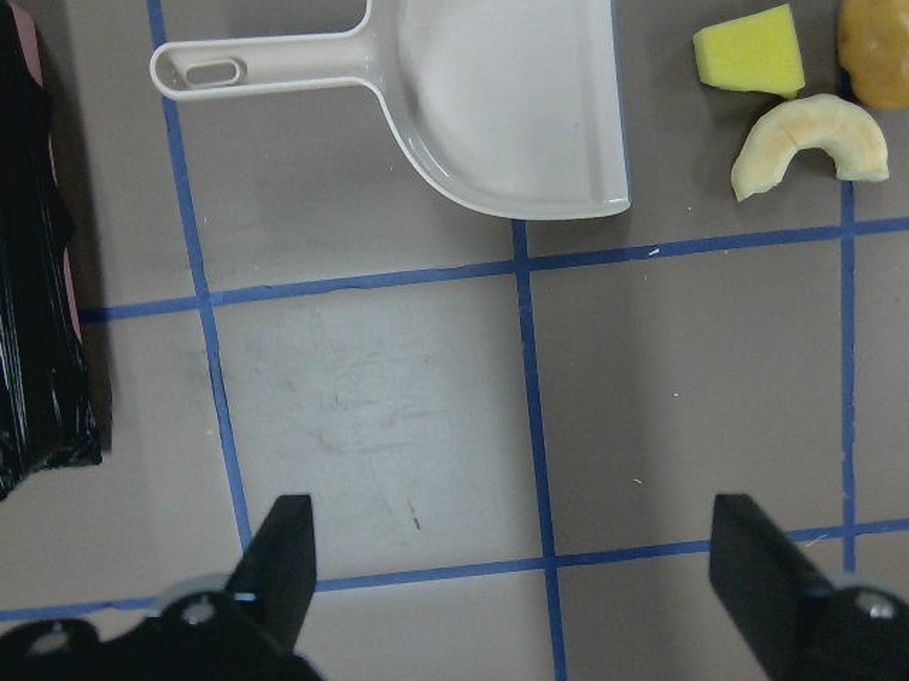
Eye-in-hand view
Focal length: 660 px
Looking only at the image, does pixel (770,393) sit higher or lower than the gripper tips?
higher
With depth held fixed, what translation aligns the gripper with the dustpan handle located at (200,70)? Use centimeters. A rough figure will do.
17 to the left / 14 up
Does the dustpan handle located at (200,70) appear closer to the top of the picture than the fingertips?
yes
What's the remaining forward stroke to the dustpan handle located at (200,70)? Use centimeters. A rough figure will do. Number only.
26
